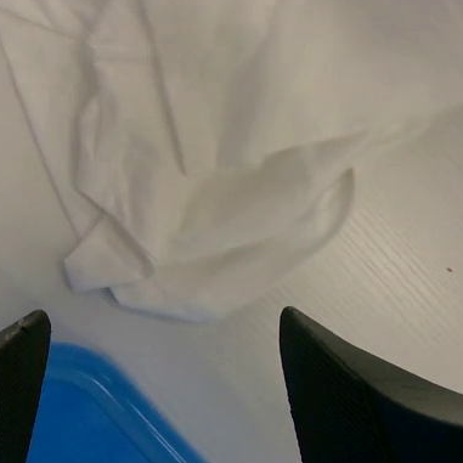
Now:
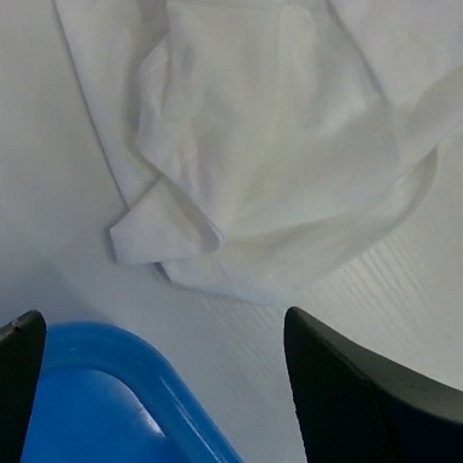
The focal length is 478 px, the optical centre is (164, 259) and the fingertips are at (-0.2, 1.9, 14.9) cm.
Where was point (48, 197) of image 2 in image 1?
[12, 237]
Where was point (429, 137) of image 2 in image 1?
[338, 163]
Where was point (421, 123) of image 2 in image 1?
[330, 151]
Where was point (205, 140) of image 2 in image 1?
[134, 176]
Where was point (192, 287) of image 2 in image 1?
[139, 309]
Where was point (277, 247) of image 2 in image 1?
[211, 269]
